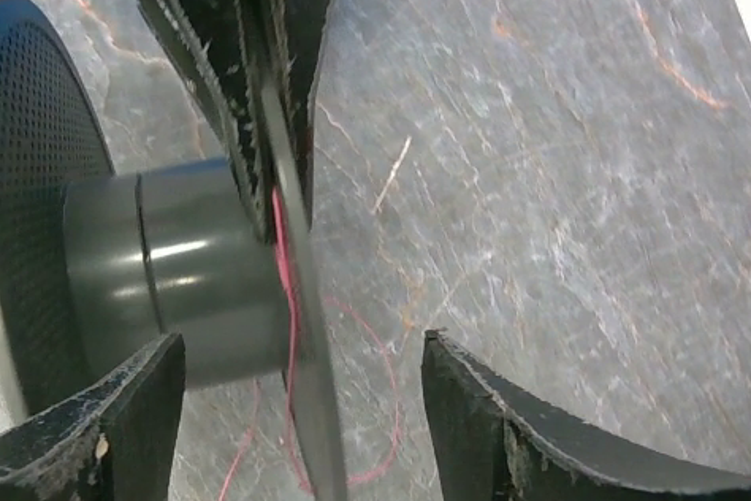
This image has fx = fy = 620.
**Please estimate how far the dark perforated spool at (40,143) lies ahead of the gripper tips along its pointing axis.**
About 0.068 m, forward only.

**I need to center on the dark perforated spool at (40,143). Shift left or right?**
That's left.

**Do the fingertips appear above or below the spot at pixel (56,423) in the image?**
In the image, the fingertips are above the spot at pixel (56,423).

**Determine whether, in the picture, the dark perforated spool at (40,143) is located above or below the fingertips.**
The dark perforated spool at (40,143) appears above the fingertips in the picture.

